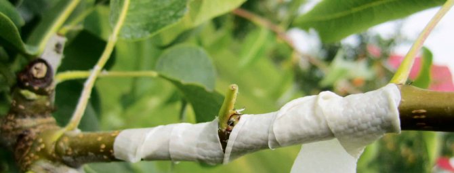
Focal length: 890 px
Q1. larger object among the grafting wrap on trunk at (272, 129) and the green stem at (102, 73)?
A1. grafting wrap on trunk

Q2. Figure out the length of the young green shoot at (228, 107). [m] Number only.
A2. 0.011

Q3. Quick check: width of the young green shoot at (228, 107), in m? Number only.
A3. 0.004

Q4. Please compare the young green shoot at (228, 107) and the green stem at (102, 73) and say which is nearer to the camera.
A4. young green shoot

